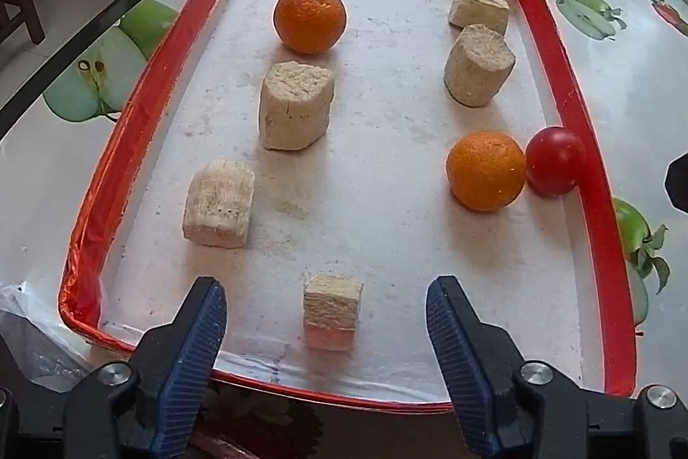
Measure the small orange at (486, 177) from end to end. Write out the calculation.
Physical size: about 3.4 cm
Endpoints: (486, 130), (486, 211)
Apparent size = 211 - 130 = 81 px
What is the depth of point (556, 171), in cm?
18.6
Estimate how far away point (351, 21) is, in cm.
25.0
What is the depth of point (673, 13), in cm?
38.9
